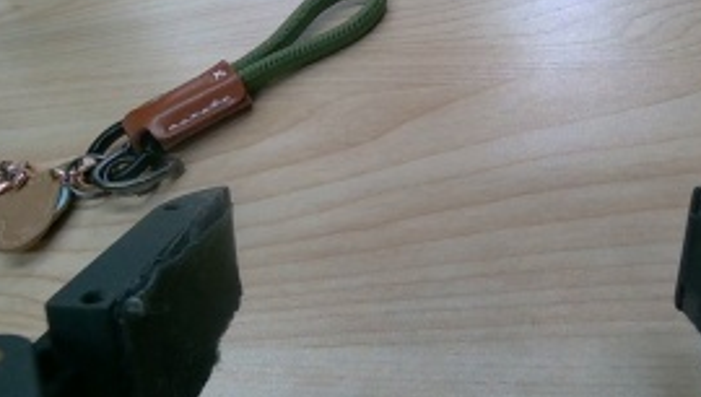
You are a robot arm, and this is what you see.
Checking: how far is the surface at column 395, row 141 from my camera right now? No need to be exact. 16 cm
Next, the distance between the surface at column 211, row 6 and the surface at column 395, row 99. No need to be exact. 12 cm
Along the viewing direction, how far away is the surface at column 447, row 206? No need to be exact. 14 cm
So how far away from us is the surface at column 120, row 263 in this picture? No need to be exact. 7 cm
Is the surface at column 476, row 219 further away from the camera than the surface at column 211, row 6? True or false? False
